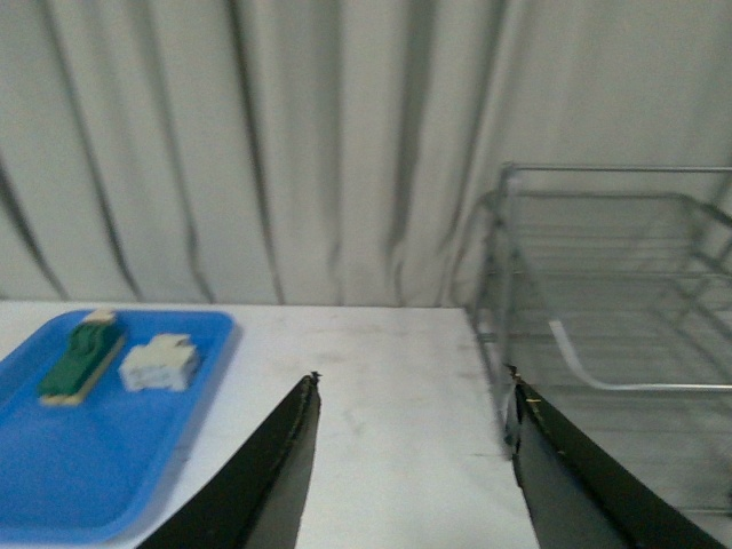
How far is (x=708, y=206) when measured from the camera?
55.8cm

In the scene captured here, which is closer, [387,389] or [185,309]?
[387,389]

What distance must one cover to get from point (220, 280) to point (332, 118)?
0.30 meters

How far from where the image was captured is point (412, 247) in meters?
0.62

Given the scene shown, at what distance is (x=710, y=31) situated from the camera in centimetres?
47.3

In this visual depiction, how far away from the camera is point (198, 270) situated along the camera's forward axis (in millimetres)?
664

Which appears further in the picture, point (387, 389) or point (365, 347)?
point (365, 347)

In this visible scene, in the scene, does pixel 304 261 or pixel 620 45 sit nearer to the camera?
pixel 620 45

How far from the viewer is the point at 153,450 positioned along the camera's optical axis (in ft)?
1.55

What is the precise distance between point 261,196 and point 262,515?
1.865 feet

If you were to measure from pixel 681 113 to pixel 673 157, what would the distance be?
0.05m

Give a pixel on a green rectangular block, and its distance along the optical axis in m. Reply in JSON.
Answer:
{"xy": [81, 360], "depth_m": 0.556}

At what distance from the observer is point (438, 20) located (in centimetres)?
47.6

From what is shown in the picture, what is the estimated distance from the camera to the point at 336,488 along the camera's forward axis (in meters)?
0.43

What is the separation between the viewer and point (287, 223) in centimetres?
61.1

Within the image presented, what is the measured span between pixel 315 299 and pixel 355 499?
327mm

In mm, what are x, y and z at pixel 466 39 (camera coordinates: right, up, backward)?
(107, 258, -483)

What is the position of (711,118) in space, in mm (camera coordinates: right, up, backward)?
(394, 186, -515)
